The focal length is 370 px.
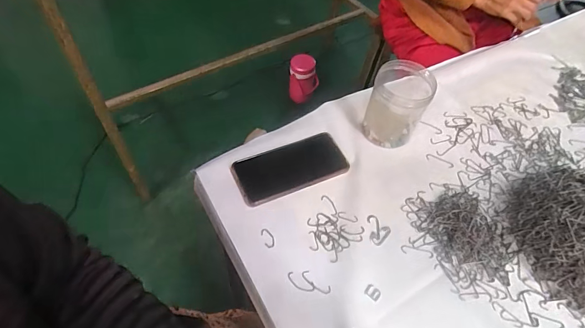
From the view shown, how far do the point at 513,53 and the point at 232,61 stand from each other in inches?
36.68

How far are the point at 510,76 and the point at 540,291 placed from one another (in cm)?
43.6

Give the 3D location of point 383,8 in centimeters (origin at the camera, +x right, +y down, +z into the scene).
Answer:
(25.1, -43.1, 101.1)

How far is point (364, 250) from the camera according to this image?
504 millimetres

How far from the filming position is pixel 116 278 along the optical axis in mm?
332

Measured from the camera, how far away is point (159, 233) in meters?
1.270

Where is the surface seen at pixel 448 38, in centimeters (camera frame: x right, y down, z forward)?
(41.3, -33.3, 97.4)

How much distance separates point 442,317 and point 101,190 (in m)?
1.263

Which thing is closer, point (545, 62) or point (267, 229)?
point (267, 229)

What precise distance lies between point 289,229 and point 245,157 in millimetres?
133

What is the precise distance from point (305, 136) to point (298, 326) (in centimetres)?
28.7

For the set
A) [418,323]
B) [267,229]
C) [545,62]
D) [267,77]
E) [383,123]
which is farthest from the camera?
[267,77]

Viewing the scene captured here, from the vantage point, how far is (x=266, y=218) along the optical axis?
20.52 inches

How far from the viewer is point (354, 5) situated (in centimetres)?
175.4

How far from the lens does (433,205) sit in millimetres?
550

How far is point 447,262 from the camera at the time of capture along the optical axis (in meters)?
0.504

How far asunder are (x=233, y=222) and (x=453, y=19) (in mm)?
773

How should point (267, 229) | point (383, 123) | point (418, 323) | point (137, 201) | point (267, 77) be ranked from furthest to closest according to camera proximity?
point (267, 77), point (137, 201), point (383, 123), point (267, 229), point (418, 323)

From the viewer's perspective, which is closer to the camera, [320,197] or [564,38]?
[320,197]

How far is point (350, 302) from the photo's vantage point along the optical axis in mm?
462

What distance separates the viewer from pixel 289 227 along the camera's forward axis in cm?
51.6

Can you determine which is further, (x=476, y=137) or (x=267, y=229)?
(x=476, y=137)

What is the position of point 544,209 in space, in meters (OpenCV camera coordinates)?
(0.325, 0.058, 0.480)
